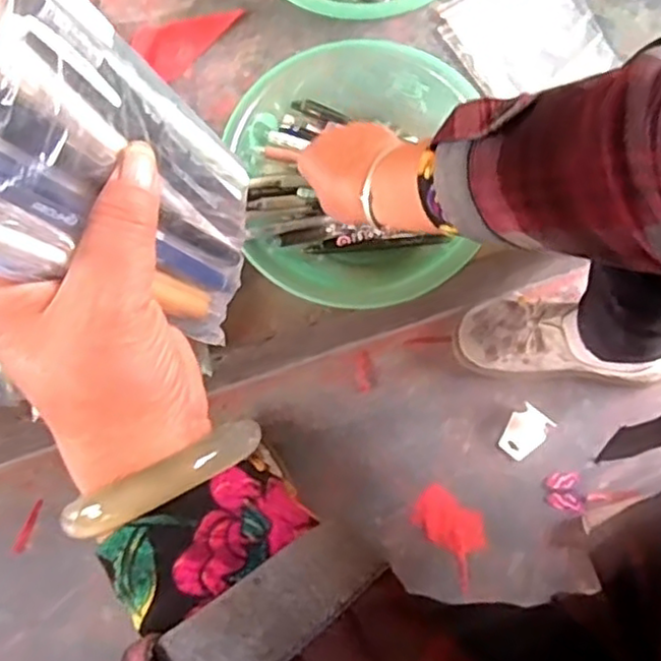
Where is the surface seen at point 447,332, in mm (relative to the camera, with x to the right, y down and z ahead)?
(137, 0, 805)

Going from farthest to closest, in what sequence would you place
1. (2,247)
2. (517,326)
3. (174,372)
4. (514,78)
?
(517,326)
(514,78)
(174,372)
(2,247)

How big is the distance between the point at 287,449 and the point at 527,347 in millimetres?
288

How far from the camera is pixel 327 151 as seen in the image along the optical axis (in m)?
0.51

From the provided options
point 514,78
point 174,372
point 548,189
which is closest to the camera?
point 174,372

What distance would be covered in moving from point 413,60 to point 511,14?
0.14m

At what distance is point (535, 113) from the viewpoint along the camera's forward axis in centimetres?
34.8

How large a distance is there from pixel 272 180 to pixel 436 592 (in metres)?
0.46

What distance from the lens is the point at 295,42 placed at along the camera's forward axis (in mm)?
677

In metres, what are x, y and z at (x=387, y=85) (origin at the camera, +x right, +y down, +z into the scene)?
(0.054, -0.230, 0.634)

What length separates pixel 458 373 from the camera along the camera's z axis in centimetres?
80.2

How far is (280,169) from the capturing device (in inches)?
24.48

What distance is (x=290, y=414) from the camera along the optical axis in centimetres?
80.0

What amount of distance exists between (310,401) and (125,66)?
57.5 centimetres

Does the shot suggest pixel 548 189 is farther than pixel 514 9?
No

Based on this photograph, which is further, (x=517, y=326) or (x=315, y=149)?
(x=517, y=326)

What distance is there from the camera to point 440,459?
2.563 ft

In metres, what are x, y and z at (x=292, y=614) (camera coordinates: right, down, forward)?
(-0.012, 0.093, 0.242)

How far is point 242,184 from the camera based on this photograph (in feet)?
1.10

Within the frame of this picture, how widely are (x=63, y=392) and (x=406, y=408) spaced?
59.4cm

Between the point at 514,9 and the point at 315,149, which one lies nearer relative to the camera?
the point at 315,149

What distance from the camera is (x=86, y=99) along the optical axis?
23.0 cm

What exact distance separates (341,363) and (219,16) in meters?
0.40
